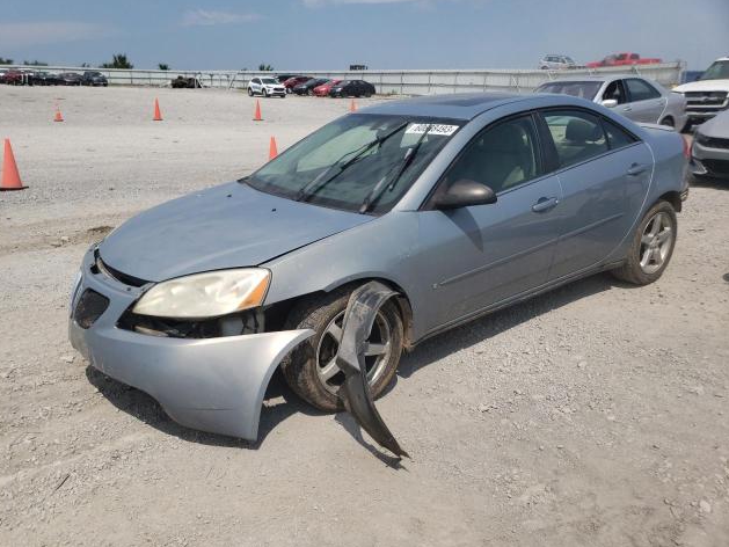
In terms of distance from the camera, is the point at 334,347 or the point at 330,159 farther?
the point at 330,159

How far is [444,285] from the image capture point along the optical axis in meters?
3.72

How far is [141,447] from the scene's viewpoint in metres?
3.13

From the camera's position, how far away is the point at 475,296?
394 cm

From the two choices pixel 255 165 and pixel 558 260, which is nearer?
pixel 558 260

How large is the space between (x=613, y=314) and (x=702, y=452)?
1.80 metres

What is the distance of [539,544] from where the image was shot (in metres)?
2.56

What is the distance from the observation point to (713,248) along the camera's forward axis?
21.3ft

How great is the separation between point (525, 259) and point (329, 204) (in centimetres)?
132

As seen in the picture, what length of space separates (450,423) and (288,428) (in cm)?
84

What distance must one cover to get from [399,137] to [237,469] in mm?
2218

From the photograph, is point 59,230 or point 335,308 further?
point 59,230

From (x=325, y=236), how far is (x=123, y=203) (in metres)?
5.90

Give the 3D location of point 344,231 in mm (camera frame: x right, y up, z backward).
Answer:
(-102, 219, -3383)

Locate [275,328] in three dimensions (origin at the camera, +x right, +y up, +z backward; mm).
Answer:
(-436, -269, -3196)

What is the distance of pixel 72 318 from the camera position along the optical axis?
3439 mm

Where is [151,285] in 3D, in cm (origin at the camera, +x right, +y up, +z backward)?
(-101, -6, -310)

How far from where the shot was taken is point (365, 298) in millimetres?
3287

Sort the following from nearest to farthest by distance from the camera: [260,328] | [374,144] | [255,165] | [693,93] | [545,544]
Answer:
[545,544] → [260,328] → [374,144] → [255,165] → [693,93]

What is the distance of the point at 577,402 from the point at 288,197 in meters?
2.05

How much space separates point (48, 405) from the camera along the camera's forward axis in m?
3.47

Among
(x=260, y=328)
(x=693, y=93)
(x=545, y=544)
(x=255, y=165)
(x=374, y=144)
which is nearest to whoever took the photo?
(x=545, y=544)

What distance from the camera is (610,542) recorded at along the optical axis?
101 inches
